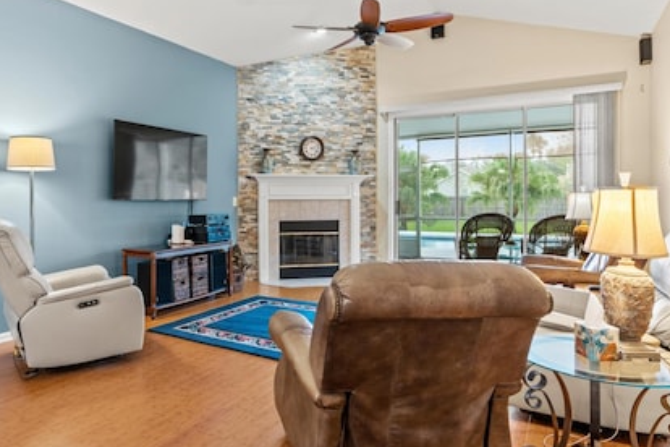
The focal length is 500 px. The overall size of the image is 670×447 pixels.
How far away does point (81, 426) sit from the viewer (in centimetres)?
249

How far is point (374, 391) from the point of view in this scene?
168 cm

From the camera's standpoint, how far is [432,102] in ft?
23.0

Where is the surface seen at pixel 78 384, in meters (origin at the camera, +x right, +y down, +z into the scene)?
(-1.66, 1.04, 3.05)

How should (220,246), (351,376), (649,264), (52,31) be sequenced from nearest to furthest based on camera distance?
(351,376) < (649,264) < (52,31) < (220,246)

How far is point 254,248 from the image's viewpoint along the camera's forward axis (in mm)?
6933

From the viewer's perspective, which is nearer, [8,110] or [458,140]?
[8,110]

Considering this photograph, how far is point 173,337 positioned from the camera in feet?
13.6

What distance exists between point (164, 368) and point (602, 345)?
8.66 feet

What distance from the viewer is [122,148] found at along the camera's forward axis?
4.87 metres

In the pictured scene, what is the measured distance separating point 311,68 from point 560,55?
3.13m

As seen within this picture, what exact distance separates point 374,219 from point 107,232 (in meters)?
3.83

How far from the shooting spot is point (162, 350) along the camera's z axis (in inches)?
149

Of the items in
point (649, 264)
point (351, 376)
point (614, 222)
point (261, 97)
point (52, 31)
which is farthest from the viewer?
point (261, 97)

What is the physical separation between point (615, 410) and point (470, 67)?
4.95 m

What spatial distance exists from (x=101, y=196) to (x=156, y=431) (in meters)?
3.04

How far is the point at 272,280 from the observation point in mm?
6808

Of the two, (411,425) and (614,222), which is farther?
(614,222)

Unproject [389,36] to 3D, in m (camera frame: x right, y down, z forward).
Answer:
(0.44, -1.59, 4.27)

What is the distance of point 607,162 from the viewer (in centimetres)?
618

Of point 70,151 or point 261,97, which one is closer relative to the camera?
point 70,151

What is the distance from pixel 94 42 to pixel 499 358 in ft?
15.4

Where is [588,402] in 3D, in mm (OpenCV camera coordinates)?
(1256, 899, 2722)
